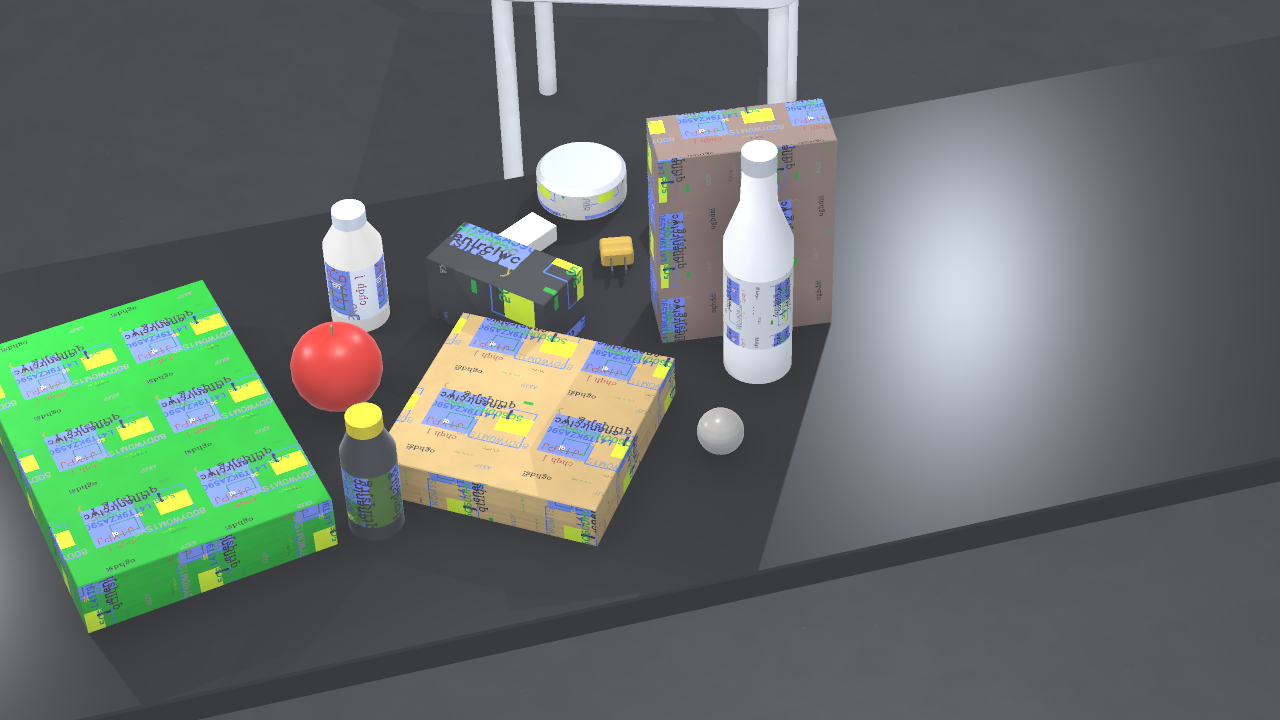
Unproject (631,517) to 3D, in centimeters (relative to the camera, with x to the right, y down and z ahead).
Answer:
(-0.7, 13.0, 214.6)

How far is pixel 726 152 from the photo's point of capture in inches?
85.86

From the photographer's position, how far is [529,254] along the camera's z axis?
229.8cm

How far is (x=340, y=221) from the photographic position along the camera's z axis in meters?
2.261

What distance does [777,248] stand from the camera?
2.175 m

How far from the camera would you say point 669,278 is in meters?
2.261

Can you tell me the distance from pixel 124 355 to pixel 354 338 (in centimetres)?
20.1

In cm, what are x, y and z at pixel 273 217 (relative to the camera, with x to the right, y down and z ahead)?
(-55.0, -21.4, 389.5)

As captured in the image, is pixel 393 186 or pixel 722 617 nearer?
pixel 722 617

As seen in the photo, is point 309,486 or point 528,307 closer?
point 309,486

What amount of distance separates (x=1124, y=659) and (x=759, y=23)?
1.456 metres

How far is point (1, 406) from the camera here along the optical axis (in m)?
2.188

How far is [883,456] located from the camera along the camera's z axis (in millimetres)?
2194

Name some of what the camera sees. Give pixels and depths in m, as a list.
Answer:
- box (530,427): 2.169 m

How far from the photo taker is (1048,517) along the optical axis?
2.149 m

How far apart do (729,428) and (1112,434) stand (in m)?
0.328

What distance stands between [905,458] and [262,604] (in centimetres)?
55.0
